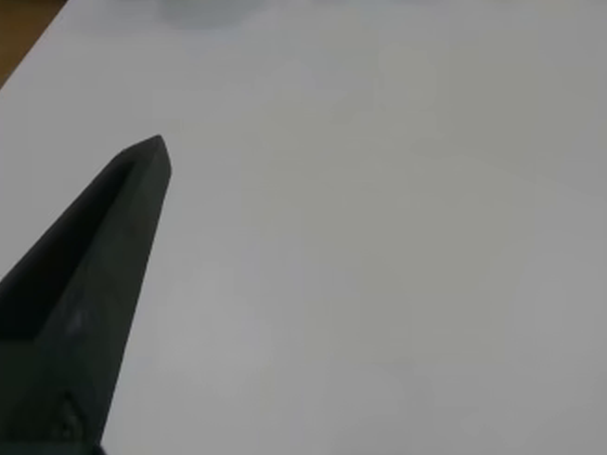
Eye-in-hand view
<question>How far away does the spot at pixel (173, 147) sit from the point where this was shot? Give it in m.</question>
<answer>About 0.361 m.</answer>
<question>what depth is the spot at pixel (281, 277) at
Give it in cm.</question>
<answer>About 28.4 cm.</answer>
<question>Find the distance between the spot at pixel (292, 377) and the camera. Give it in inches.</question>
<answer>About 9.8 in.</answer>
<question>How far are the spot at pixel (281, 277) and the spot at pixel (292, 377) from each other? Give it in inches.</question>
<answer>About 2.0 in.</answer>
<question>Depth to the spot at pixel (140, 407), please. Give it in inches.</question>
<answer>About 9.8 in.</answer>
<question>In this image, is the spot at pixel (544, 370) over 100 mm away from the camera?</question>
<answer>Yes.</answer>
